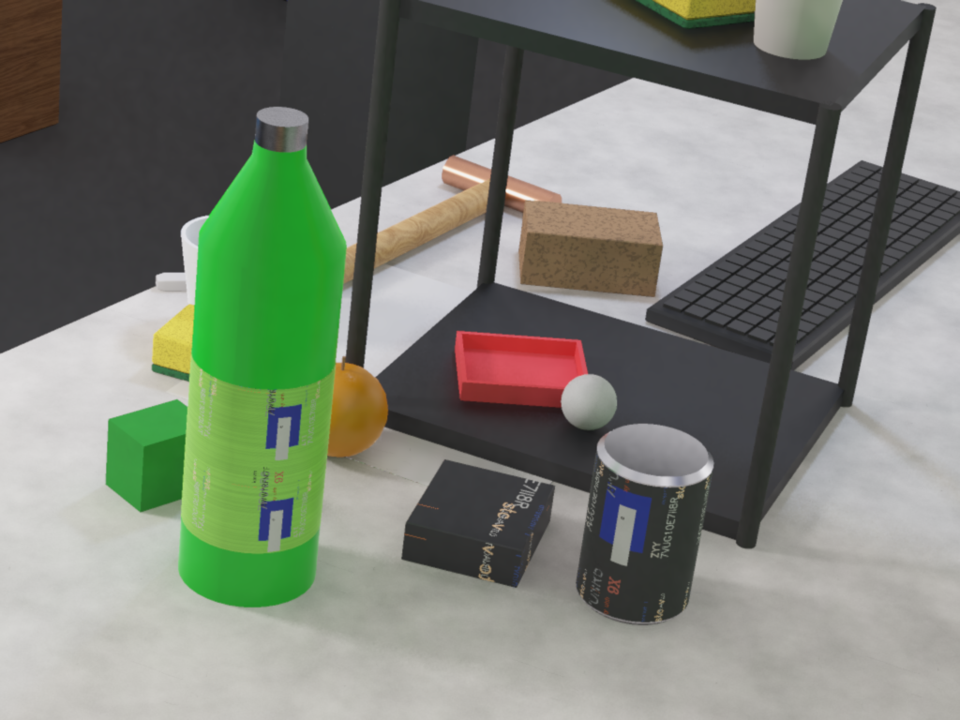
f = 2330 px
[request] Let me check the distance from the ball @ column 589, row 402 to the block @ column 147, row 455. Answer in centimetres. Number only.
[reply] 32
[request] What's the z-distance of the tray @ column 517, row 367 from the camera in centimetres? Number only.
[reply] 174
[request] I want to know how far the box @ column 478, row 523 is from the camera. Answer in centimetres. Number only.
[reply] 151
[request] Camera distance of the ball @ column 589, row 402 in centimetres? Number only.
[reply] 165
[request] Report the point-to-point distance between the tray @ column 517, row 367 and the box @ column 478, row 523. Answer in centimetres. Number only.
[reply] 25
[request] Need the closer of the block @ column 147, row 455 and pixel column 229, row 171 to the camera.
[reply] block @ column 147, row 455
